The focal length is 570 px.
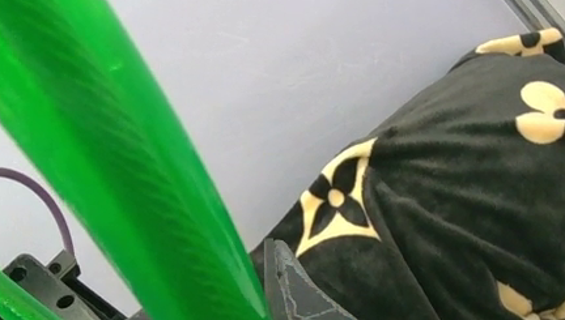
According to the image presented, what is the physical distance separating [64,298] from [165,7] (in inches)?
22.55

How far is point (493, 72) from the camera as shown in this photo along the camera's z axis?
0.66 meters

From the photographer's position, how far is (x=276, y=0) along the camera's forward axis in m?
0.77

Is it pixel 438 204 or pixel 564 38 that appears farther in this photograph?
pixel 564 38

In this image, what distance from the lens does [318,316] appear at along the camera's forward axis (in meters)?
0.09

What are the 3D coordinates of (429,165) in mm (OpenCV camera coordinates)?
(149, 6, 586)

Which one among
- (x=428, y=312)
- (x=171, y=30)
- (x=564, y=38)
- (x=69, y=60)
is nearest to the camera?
(x=69, y=60)

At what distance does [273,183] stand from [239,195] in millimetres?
49

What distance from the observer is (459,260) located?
1.760 feet

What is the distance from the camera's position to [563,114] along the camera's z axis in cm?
57.6

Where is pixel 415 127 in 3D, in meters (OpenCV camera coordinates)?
(0.140, -0.034, 0.614)

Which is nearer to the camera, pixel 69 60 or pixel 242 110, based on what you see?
pixel 69 60

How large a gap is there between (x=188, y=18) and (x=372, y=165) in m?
0.32

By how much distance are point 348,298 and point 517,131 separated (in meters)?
0.23

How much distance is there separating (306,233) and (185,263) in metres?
0.57

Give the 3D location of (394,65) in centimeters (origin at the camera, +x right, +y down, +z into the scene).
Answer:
(15.4, -13.0, 80.1)

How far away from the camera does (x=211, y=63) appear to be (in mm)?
754

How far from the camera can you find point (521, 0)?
812 millimetres

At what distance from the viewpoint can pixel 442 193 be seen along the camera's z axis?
1.858 feet

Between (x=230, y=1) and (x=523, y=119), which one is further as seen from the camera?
(x=230, y=1)

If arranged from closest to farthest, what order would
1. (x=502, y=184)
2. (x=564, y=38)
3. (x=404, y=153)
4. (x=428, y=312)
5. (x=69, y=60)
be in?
(x=69, y=60), (x=428, y=312), (x=502, y=184), (x=404, y=153), (x=564, y=38)

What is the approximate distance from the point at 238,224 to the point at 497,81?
36.5 cm

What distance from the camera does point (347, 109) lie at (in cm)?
79.0
